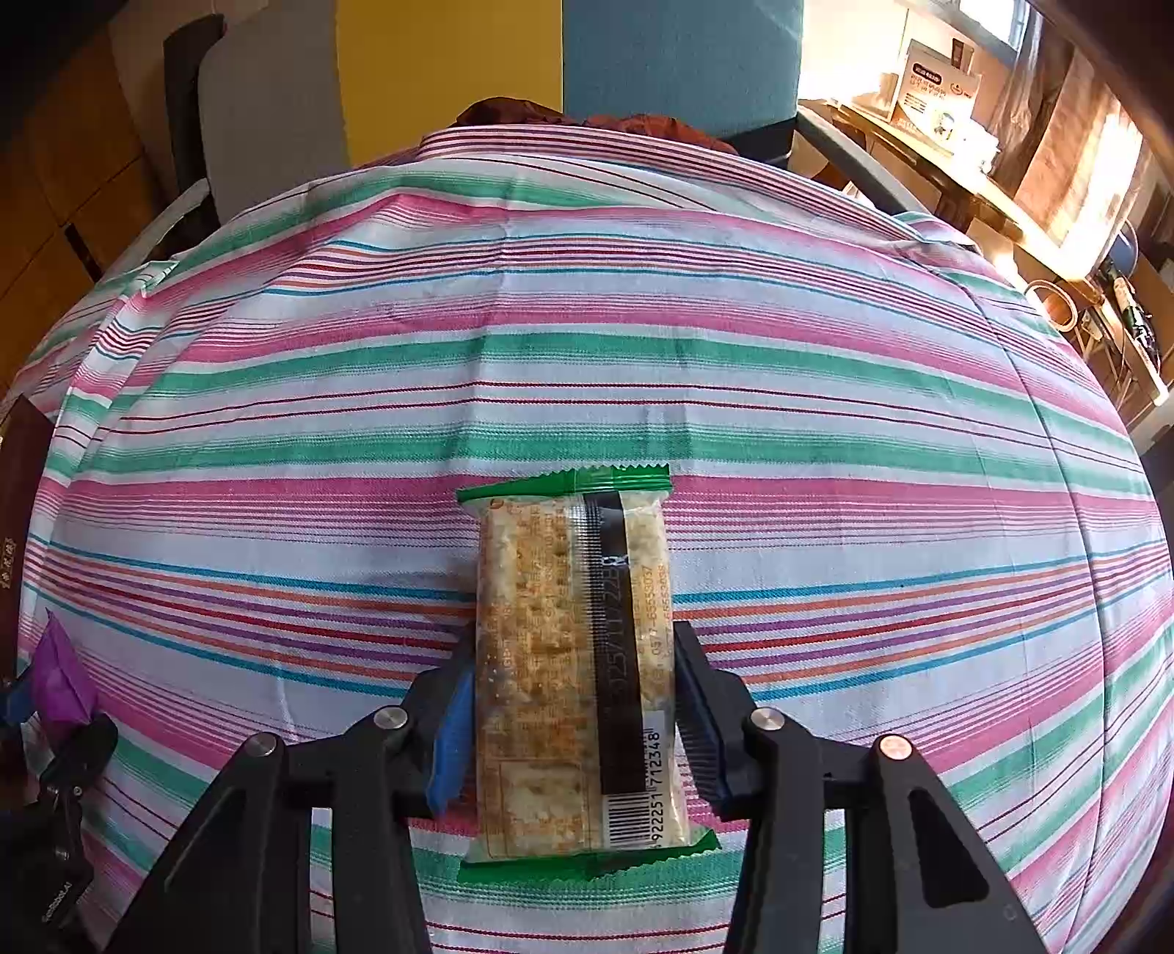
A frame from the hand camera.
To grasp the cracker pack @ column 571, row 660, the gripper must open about 4.6 centimeters.
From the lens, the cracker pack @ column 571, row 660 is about 9.8 centimeters away.
